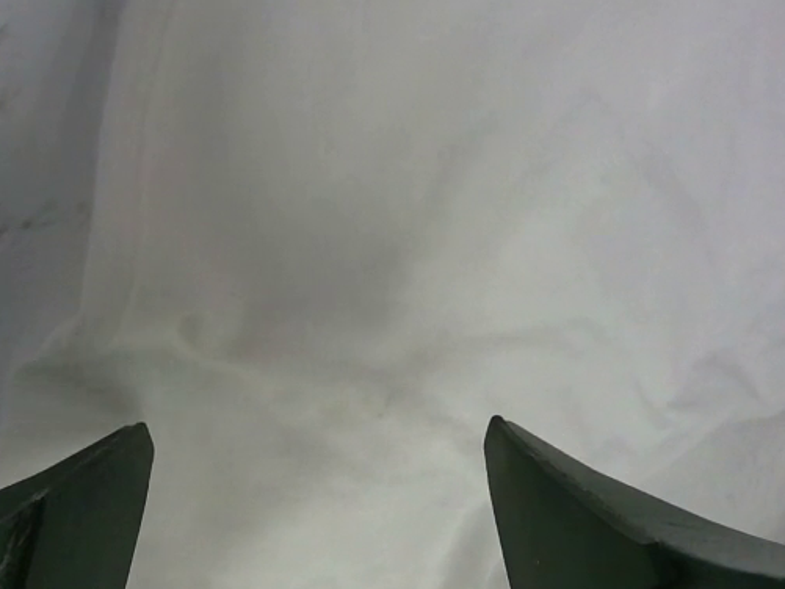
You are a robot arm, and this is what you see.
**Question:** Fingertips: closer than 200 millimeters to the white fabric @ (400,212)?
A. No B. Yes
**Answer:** B

